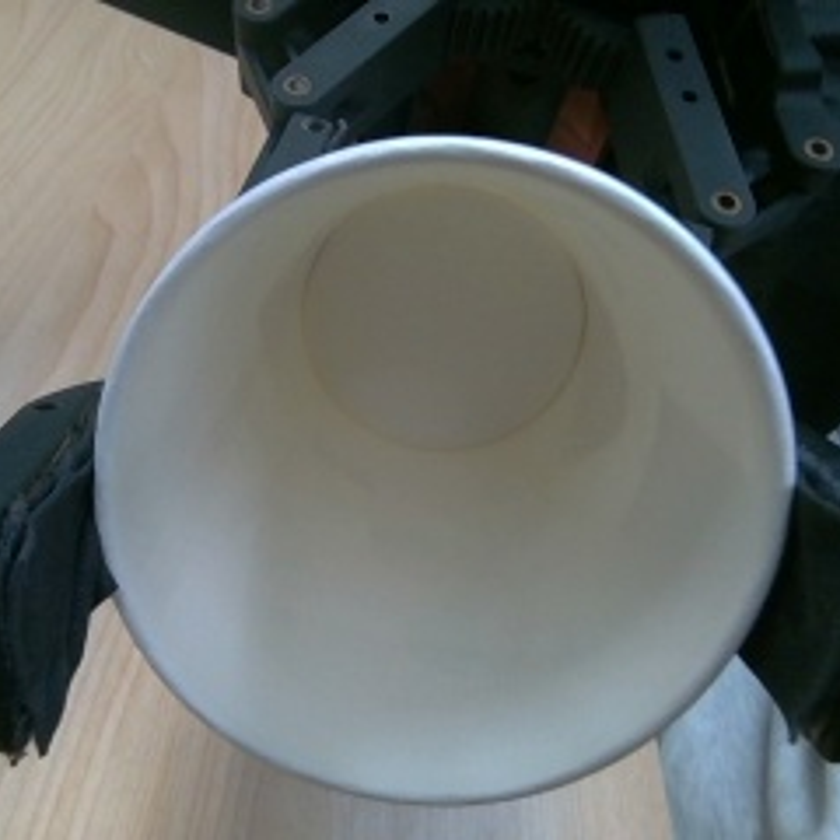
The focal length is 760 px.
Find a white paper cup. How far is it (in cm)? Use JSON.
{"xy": [449, 456], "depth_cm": 14.4}
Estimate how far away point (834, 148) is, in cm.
13.3
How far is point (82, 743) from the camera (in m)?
0.198
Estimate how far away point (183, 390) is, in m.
0.091
